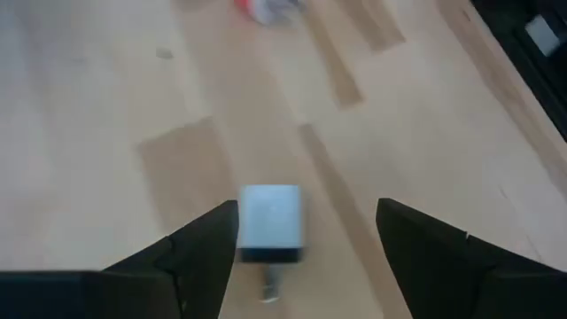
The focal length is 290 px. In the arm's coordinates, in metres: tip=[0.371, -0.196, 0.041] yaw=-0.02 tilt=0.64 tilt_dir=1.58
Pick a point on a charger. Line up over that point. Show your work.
Charger: pixel (270, 224)
Going straight down, the gripper lands at: (305, 224)
Offset right in the picture ≈ -0.018 m
Offset up in the picture ≈ -0.002 m
Picture right, in the arm's axes = (cos(yaw), sin(yaw)) = (cos(-0.02), sin(-0.02)) = (1.000, -0.020)
Picture up, in the arm's axes = (-sin(yaw), cos(yaw)) = (0.020, 1.000)
Move = offset right * picture right + offset up * picture up = -0.018 * (1.000, -0.020) + (-0.002) * (0.020, 1.000) = (-0.018, -0.002) m
New position = tip + move = (0.371, -0.196) + (-0.018, -0.002) = (0.353, -0.198) m
Length of the move = sqrt((-0.018)^2 + (-0.002)^2) = 0.018 m
Lined up already (within 0.02 m)? 0.018 < 0.02, so yes
